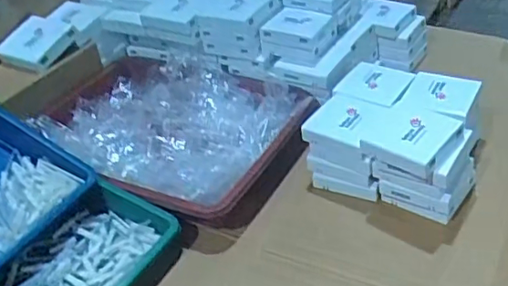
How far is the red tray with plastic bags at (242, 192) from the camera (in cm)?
78.0
